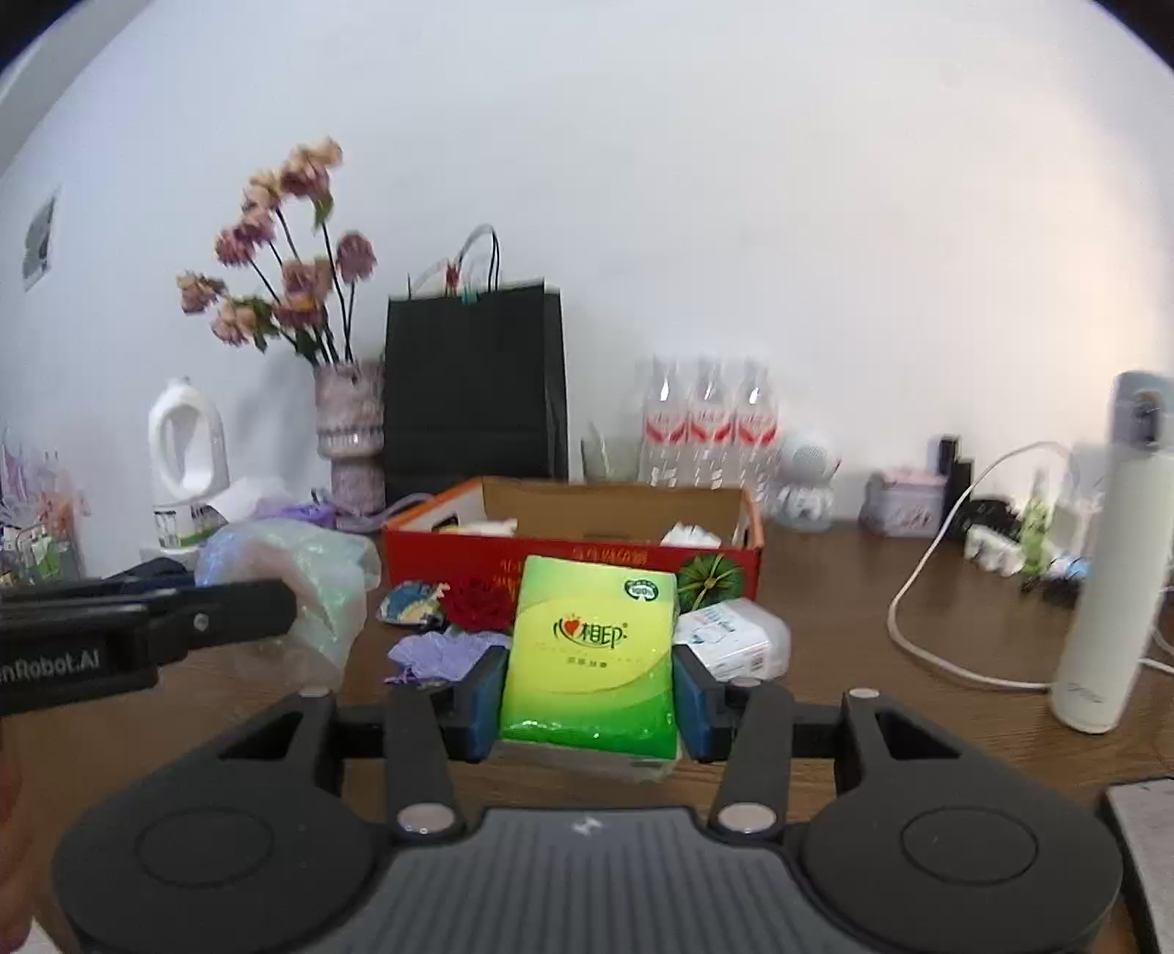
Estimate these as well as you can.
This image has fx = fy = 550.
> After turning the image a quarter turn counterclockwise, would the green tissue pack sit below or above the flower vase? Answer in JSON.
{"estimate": "above"}
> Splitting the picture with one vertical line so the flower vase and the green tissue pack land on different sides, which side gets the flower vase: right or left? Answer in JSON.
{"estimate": "left"}
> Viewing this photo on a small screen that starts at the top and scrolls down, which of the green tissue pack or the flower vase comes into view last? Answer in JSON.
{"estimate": "the green tissue pack"}
